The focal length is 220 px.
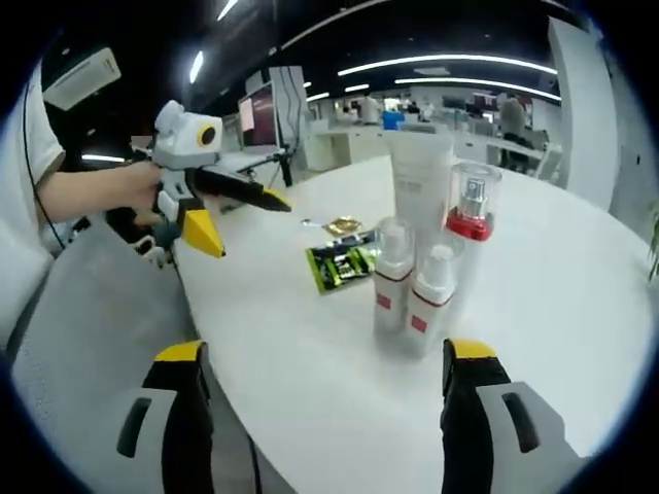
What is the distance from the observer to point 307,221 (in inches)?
18.68

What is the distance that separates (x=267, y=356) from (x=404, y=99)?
19.103ft

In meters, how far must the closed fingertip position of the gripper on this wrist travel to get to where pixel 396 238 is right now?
0.082

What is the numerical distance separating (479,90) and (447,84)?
802mm

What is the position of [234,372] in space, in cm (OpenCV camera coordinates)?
(-10.0, 13.6, 19.6)

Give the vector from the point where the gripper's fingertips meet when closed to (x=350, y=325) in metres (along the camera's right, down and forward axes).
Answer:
(0.016, 0.032, 0.107)

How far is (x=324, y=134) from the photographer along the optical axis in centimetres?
319.1

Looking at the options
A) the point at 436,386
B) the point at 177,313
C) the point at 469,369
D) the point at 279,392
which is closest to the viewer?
the point at 469,369

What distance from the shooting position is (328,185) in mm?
673

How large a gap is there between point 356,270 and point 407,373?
165 millimetres

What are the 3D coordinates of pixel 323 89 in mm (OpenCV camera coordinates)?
(-51, -3960, 4394)

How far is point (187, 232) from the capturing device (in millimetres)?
161

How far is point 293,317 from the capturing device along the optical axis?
257mm

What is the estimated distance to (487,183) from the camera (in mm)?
118

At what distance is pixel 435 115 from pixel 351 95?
6.911 ft

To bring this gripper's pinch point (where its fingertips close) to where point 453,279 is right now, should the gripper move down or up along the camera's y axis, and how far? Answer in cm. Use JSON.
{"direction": "up", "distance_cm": 3.3}

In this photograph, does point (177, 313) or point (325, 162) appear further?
point (325, 162)

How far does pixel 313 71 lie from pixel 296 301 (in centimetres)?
590.9

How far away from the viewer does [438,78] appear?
347.1 centimetres

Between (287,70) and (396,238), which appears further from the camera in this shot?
(287,70)

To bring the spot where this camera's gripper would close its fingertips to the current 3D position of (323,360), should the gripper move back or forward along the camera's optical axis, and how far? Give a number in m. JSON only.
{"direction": "forward", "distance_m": 0.074}

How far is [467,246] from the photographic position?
0.458 ft

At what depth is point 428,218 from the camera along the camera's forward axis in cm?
17.4

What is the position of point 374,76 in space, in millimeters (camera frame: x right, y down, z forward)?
(1182, -4192, 4032)

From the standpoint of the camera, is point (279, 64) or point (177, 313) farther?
point (279, 64)

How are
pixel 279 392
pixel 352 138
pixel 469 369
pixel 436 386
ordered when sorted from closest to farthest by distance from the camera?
pixel 469 369 < pixel 436 386 < pixel 279 392 < pixel 352 138

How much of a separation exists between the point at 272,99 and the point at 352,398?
746mm
